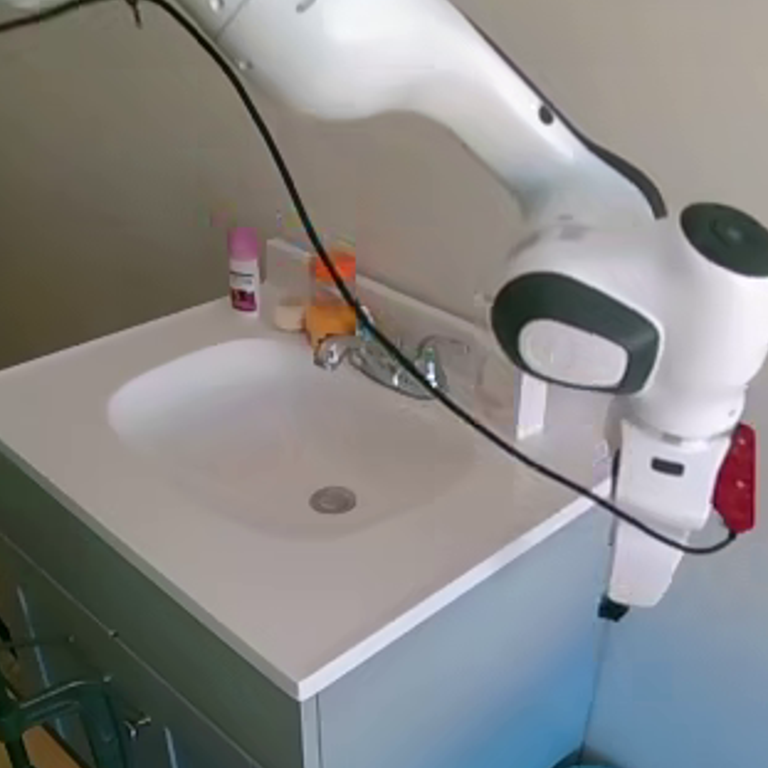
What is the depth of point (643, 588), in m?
0.672
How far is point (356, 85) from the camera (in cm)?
52.7
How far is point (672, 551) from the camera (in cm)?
64.9
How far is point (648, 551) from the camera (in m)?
0.652
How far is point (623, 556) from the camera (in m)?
0.659
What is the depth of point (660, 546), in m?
0.649
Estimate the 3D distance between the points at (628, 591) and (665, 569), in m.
0.034
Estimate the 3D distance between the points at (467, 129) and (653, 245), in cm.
15.7
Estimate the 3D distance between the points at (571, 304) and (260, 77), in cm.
21.8
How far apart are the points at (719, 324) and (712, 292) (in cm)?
2.1
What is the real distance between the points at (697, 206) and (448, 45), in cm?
17.4
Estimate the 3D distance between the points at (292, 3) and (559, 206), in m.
0.224
